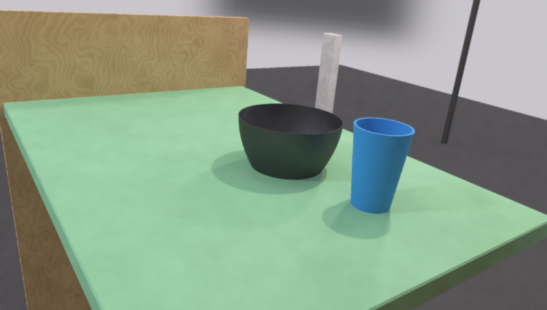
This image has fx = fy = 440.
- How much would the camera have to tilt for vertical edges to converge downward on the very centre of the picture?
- 69°
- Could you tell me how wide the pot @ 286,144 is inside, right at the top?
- 6 inches
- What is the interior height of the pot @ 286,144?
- 3 inches
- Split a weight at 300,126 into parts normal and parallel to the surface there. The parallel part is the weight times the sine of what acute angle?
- 75°
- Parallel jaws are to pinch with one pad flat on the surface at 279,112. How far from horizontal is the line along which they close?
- 7°
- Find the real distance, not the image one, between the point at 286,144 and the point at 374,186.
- 5 inches
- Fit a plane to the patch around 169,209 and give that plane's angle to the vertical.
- 90°
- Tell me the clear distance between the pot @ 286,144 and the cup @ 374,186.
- 2 inches
